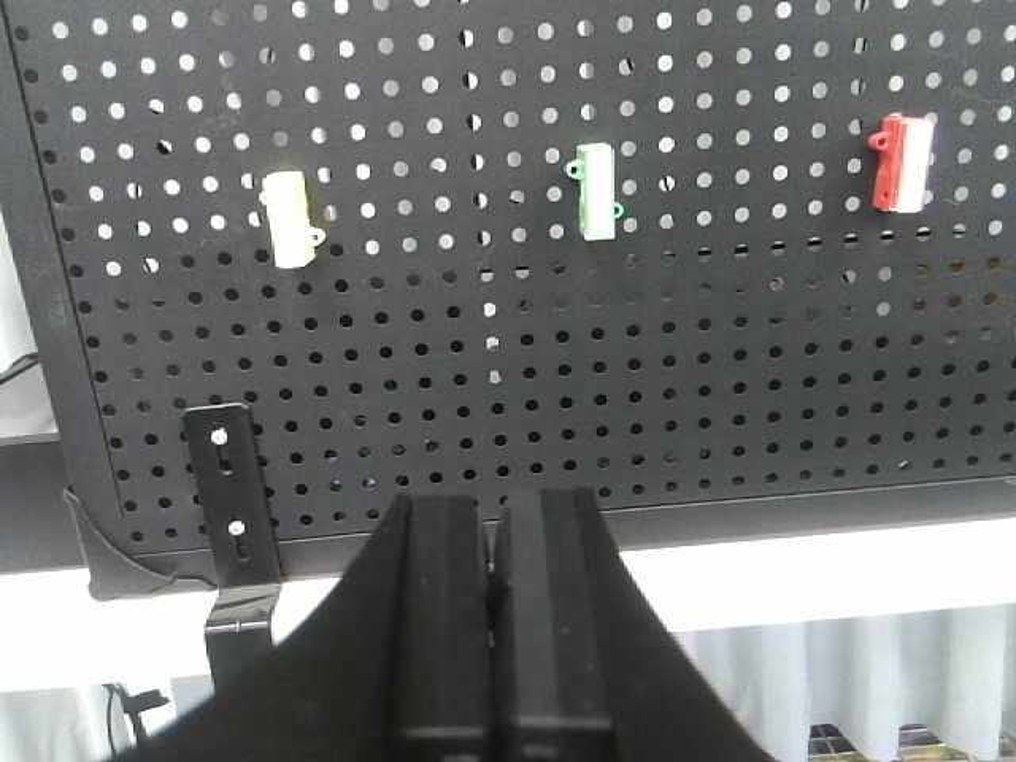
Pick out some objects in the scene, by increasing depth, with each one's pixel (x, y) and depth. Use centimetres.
1. green plastic clip: [592, 167]; 31.2 cm
2. red plastic clip: [904, 145]; 31.4 cm
3. yellow plastic clip: [283, 194]; 31.5 cm
4. black perforated metal panel: [643, 253]; 33.9 cm
5. black metal bracket: [221, 440]; 35.9 cm
6. black metal bracket: [115, 575]; 38.0 cm

